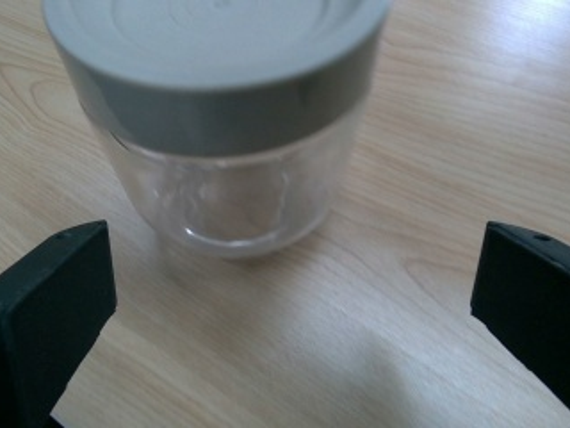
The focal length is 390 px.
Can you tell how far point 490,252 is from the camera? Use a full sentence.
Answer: The photo places point 490,252 at a depth of 8.9 centimeters.
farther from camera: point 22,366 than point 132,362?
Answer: nope
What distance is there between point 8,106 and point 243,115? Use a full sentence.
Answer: The estimated distance from point 243,115 to point 8,106 is 17.1 centimeters.
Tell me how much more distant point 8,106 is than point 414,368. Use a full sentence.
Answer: The distance from the camera to point 8,106 exceeds that to point 414,368 by 5.0 centimeters.
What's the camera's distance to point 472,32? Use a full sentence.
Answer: From the viewpoint of this photo, point 472,32 is 21.9 centimeters away.
